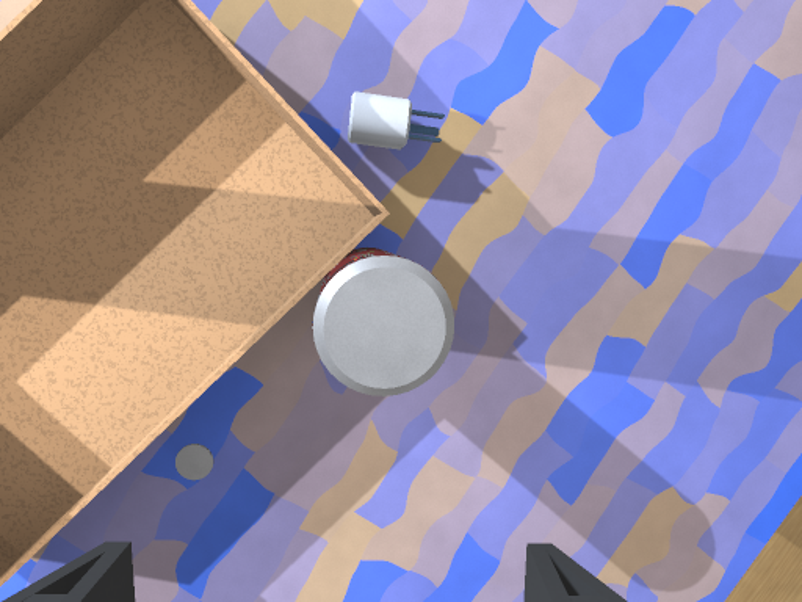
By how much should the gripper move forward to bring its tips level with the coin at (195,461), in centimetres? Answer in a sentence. Looking down the gripper's axis, the fingertips are behind the coin at (195,461) by 23.8 cm.
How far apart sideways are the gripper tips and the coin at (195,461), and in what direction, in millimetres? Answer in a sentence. Centering the tool tip on the coin at (195,461) calls for a sideways translation of 104 mm to the left.
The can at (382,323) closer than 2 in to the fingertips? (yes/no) no
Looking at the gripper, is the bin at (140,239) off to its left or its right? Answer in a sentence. The side of the gripper that the bin at (140,239) is on is the left.
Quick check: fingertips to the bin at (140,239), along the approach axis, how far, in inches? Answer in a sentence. Along where the gripper points, the separation between its tips and the bin at (140,239) is 9.6 in.
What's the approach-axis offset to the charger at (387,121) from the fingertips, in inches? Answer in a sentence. Ignoring sideways offset, the charger at (387,121) is ahead of the fingertips along the approach axis by 8.9 in.
